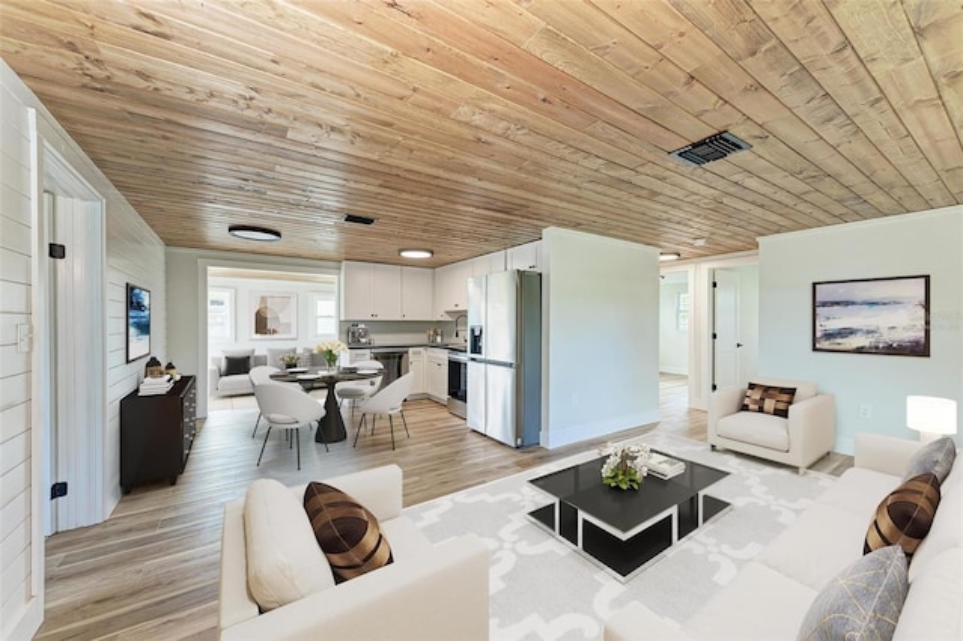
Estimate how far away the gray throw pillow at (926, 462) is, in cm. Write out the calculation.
Opposite edges: (903, 479), (953, 439)
Physical size: about 30.6 cm
Apparent size = sqrt((953 - 903)^2 + (479 - 439)^2) = 64 px
Focal length: about 380 px
Distance from the camera = focal length * physical size / apparent size = 380 * 30.6 / 64 = 181.7 cm
